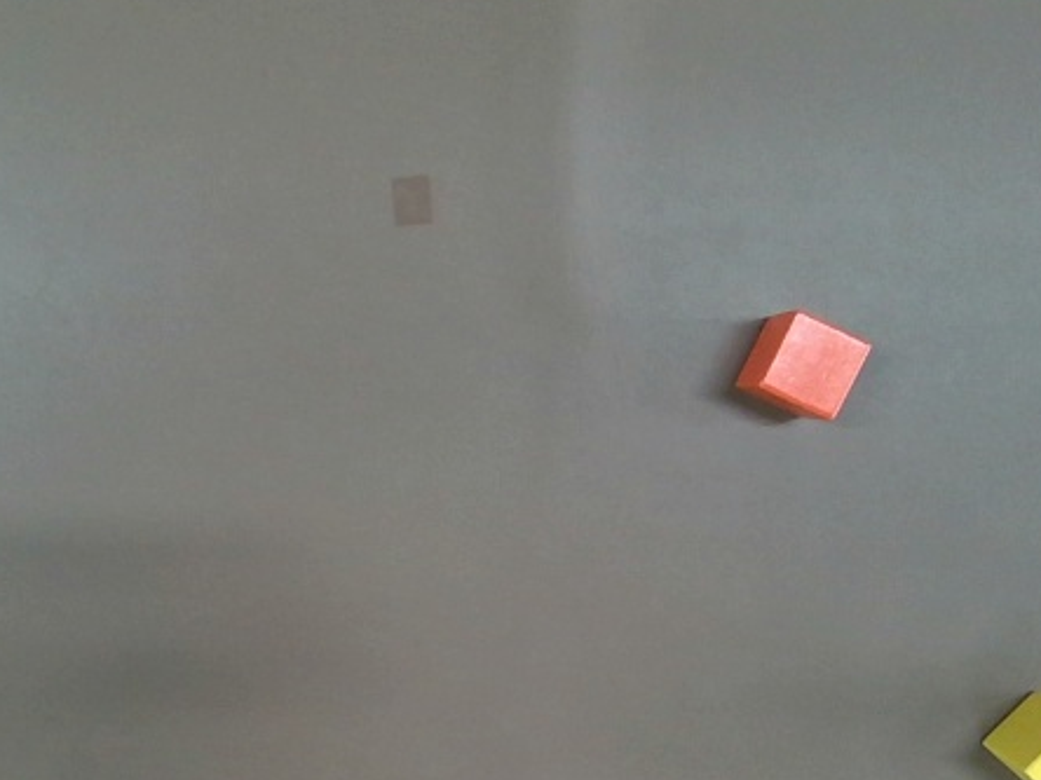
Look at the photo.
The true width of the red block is 6 cm.
